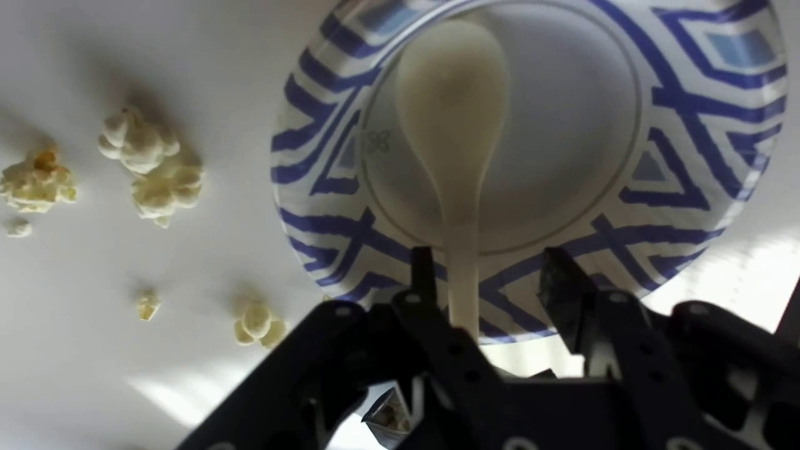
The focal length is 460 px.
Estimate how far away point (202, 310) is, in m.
0.21
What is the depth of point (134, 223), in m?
0.18
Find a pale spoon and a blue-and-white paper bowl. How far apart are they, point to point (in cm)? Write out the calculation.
Pale spoon: at (453, 94), depth ≈ 14.5 cm
Blue-and-white paper bowl: at (681, 200), depth ≈ 15.7 cm
Difference across the image ≈ 8.6 cm
Depth difference = 15.7 - 14.5 = 1.2 cm
Total distance = √(difference across the image² + depth difference²) = √(8.6² + 1.2²) = 8.7 cm
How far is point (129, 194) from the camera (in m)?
0.17
